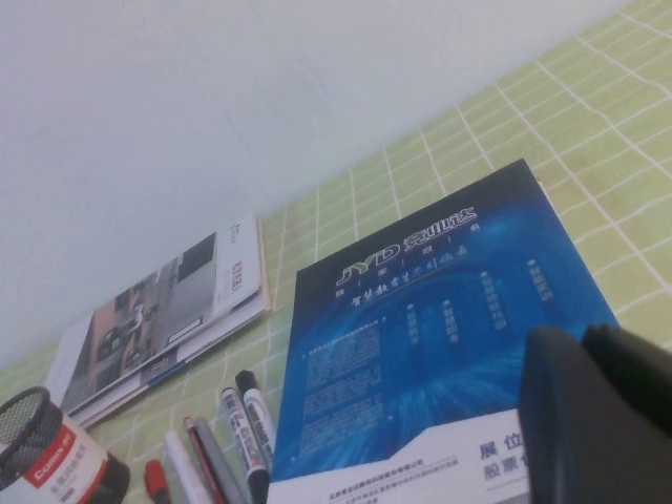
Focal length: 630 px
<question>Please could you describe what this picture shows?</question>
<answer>A blue printed booklet, another stack of printed material, several pens and markers, and a black mesh holder with a red and white label rest on a light surface with a grid of lines.</answer>
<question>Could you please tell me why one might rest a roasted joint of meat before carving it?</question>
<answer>Resting lets the juices settle, so less of them run out when the meat is cut.</answer>
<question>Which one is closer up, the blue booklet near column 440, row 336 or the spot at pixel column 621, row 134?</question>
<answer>blue booklet near column 440, row 336</answer>
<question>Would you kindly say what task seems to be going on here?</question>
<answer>The gripper may be about to pick up or sort items on a table, though the exact task isn't clear.</answer>
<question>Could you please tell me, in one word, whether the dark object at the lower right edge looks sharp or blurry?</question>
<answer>Blurry</answer>
